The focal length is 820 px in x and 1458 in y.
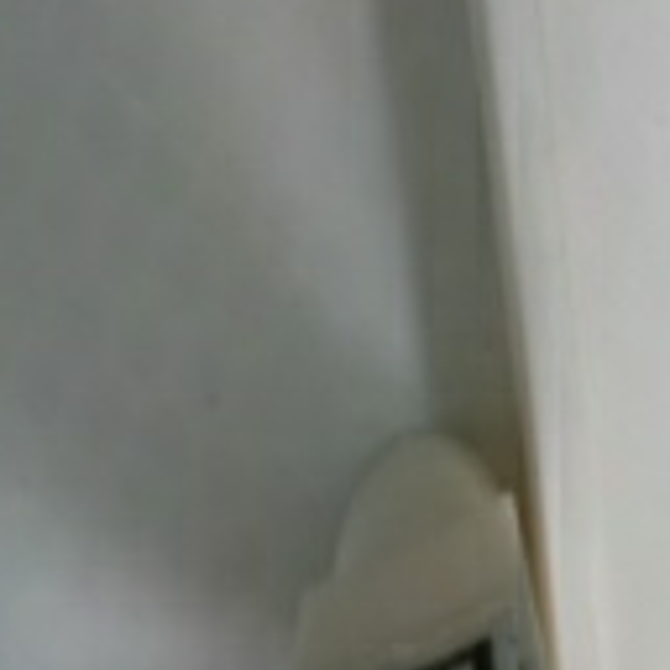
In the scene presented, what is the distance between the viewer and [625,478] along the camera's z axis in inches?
4.42

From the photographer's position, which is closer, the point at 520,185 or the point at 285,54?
the point at 520,185

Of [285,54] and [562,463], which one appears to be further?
[285,54]

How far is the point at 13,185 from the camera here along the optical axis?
141mm

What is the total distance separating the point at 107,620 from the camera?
0.487 ft

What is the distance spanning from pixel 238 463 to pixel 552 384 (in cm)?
5.7

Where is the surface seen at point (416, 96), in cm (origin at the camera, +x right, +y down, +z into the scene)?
(1.3, -2.2, 13.4)

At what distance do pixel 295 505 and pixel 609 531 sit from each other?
0.180 ft

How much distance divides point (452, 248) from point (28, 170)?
0.222ft

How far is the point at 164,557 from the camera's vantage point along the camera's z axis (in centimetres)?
14.6

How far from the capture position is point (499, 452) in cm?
14.0

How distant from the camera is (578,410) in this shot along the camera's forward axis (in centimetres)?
11.2

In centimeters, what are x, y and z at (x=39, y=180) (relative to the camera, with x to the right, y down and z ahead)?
(-4.6, -1.4, 14.0)

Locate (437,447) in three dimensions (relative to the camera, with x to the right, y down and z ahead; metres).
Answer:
(0.017, 0.010, 0.136)

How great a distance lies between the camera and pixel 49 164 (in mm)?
140

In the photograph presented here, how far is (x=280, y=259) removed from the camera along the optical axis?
139 millimetres

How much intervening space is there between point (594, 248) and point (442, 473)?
1.35 inches

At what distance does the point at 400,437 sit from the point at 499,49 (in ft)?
0.153

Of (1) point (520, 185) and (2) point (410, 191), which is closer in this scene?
(1) point (520, 185)

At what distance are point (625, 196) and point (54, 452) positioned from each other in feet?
0.313

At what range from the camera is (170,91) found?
137 mm
